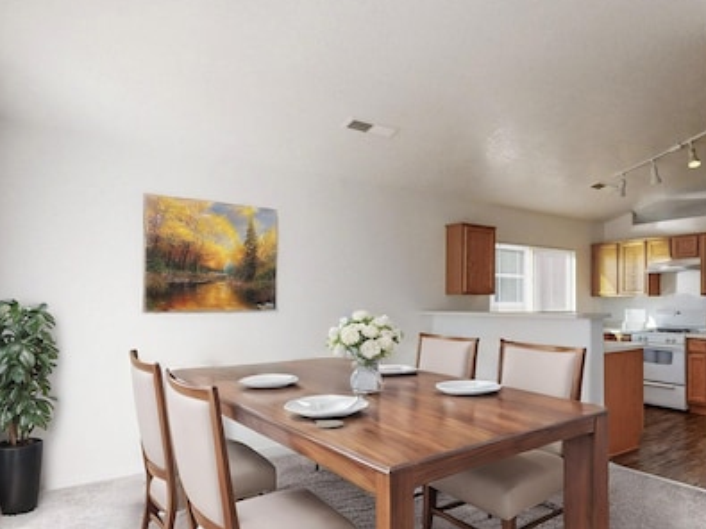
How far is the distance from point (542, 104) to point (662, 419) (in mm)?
3704

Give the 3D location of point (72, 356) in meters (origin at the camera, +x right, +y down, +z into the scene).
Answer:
(-1.85, 0.60, 3.75)

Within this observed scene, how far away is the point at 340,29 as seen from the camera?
120 inches

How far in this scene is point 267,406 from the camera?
7.63 feet

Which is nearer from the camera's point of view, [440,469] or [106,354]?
[440,469]

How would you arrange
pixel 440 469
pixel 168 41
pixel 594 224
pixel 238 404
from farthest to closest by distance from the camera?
pixel 594 224 > pixel 168 41 > pixel 238 404 > pixel 440 469

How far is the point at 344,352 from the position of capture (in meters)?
2.61

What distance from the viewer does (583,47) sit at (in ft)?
11.5

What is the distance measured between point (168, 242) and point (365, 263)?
192cm

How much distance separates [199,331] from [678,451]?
384 centimetres

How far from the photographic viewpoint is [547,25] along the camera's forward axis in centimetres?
324

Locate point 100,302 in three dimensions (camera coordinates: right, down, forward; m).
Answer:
(-1.71, 0.26, 3.84)

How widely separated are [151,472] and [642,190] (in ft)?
19.3

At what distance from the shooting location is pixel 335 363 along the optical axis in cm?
364

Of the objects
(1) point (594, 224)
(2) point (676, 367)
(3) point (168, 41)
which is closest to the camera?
(3) point (168, 41)

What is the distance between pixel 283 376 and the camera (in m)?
2.91

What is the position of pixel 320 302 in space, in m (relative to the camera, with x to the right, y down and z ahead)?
(-0.29, 0.33, 5.03)

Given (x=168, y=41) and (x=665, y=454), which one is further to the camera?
(x=665, y=454)

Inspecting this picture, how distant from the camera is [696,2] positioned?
3.28 metres

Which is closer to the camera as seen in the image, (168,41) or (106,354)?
(168,41)

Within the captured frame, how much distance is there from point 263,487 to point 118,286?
77.5 inches

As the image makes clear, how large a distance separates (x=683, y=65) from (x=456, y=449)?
340 centimetres

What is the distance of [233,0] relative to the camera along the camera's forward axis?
2.71m
